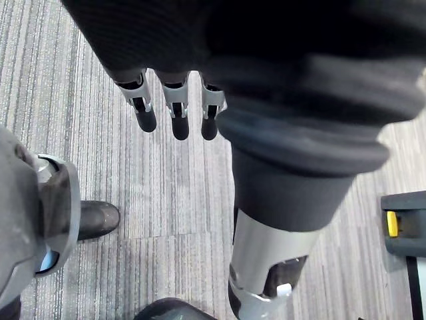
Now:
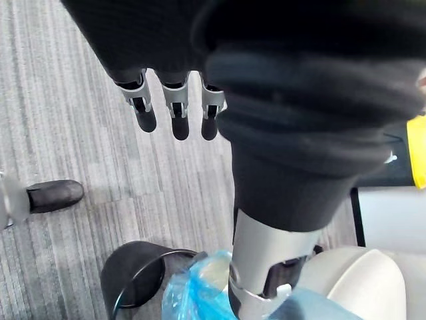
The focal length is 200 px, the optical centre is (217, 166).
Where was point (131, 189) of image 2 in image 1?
[174, 223]
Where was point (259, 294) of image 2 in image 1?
on the gripper
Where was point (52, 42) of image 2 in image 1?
hidden
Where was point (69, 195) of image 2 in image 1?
[102, 221]
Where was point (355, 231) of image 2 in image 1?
[412, 309]
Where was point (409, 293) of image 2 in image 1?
out of view
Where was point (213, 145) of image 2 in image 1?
hidden
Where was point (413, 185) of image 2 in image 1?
out of view
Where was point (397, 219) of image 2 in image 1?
out of view
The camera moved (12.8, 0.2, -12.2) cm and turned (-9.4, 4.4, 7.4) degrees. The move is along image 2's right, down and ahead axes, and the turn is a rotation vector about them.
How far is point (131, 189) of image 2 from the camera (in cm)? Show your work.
In image 1: (174, 223)
Lens distortion: small
Corrected for the turn = (174, 223) rotated by (9.4, -4.4, -7.4) degrees = (165, 195)
Parallax in x = 165 − 131 = 34 px
Pixels from centre = 165 − 217 = -52 px
Depth = (focal length × move right − pixels from centre × move ahead) / parallax = (200 × 12.8 − (-52) × (-12.2)) / 34 = (2560 − 634.4) / 34 = 1925.6 / 34 = 56.6 cm
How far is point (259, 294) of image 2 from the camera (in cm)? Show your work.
In image 1: it moves with the camera, so can't triangulate
Depth by eye ≈ 8.2 cm
